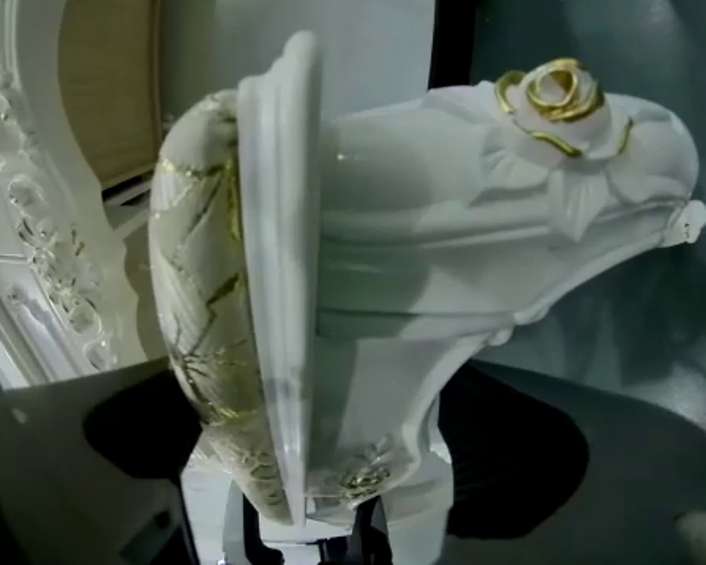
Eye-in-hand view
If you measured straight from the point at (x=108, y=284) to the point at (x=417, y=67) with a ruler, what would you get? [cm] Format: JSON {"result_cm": 61}
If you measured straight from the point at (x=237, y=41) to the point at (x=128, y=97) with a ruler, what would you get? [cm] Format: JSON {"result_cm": 21}
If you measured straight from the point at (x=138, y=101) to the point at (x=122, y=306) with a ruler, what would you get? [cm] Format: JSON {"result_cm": 32}
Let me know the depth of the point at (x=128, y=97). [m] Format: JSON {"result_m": 0.18}
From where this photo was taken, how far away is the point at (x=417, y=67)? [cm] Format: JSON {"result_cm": 38}
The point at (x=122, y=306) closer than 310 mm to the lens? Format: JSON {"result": true}
